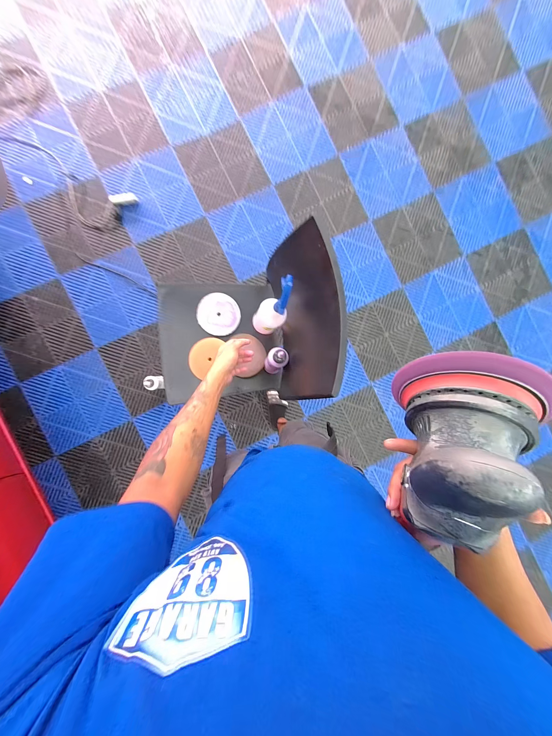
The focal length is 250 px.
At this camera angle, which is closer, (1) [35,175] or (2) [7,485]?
(2) [7,485]

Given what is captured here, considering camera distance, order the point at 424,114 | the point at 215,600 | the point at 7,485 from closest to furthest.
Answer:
the point at 215,600
the point at 7,485
the point at 424,114

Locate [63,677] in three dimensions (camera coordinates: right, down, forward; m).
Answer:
(-0.116, 0.168, 0.136)

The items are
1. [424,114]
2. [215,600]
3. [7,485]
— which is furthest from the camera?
[424,114]

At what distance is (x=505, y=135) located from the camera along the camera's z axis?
53.39 inches

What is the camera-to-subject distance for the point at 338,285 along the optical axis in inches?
21.75

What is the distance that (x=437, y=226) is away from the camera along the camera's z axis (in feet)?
4.54

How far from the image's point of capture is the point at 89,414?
1366 millimetres

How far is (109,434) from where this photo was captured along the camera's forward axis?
52.85 inches

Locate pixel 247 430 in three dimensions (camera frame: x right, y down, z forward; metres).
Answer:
(-0.158, 0.342, 1.368)

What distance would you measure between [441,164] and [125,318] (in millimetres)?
1946

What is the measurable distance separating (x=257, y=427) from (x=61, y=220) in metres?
1.55

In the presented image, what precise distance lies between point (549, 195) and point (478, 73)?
0.77 metres

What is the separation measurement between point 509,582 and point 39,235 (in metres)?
2.15

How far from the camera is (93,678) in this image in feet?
0.44

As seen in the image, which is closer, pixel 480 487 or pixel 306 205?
pixel 480 487

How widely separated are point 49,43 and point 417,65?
1996 mm

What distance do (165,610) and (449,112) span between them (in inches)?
85.82

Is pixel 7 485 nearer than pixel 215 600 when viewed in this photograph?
No

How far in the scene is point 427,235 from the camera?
137.8cm

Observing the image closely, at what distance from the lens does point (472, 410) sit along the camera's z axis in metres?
0.23

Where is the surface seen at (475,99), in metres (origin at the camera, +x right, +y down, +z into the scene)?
(1.115, -1.497, 1.392)

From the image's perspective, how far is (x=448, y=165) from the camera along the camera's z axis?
4.564 feet
